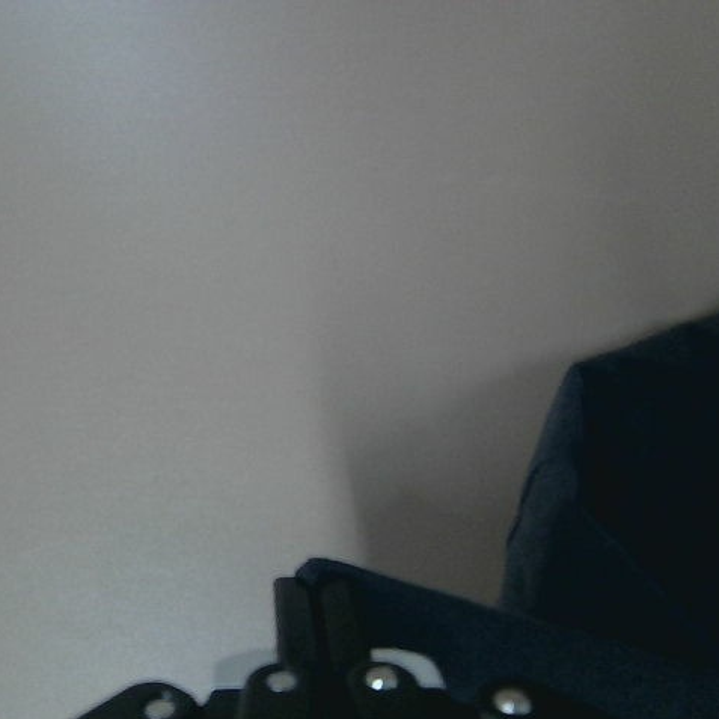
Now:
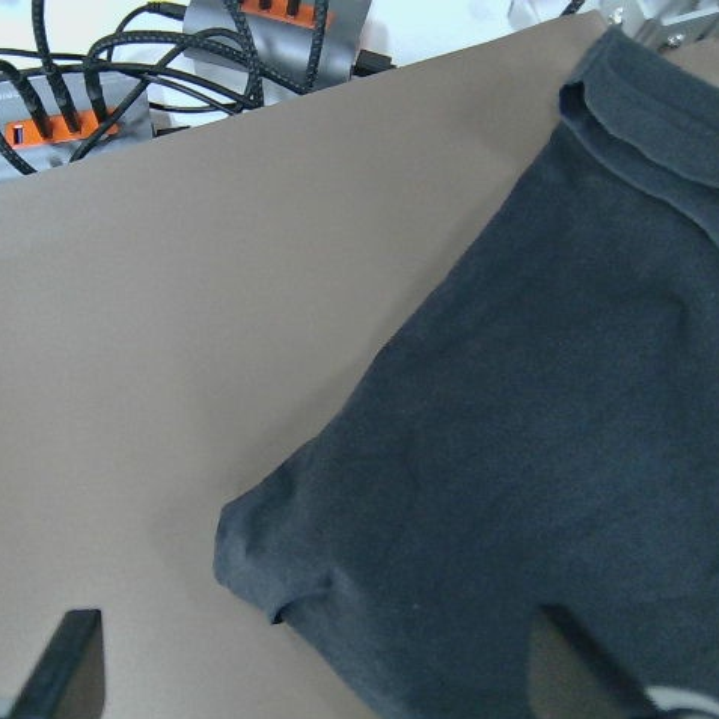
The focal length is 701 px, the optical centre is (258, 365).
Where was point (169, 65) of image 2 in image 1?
out of view
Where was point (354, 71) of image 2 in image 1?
out of view
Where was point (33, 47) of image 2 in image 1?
out of view
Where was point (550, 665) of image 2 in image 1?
on the gripper
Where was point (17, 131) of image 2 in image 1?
out of view
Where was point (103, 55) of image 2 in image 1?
out of view
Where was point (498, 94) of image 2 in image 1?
out of view
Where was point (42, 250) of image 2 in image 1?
out of view
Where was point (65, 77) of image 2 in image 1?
out of view
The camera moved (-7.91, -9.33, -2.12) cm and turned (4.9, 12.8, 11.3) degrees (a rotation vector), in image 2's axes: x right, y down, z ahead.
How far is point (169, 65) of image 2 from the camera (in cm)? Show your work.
Same point in image 1: out of view, so can't triangulate
Depth ≈ 38.3 cm
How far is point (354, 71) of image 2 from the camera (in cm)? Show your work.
Same point in image 1: out of view, so can't triangulate
Depth ≈ 38.3 cm
